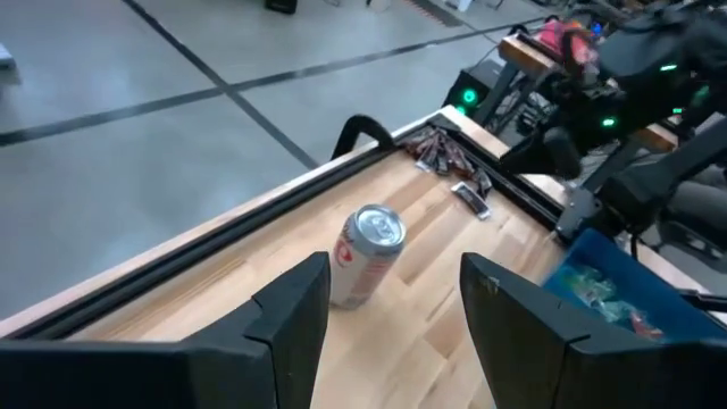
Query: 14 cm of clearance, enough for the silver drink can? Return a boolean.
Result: true
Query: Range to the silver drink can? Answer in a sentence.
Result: It's roughly 35.9 cm from the lens.
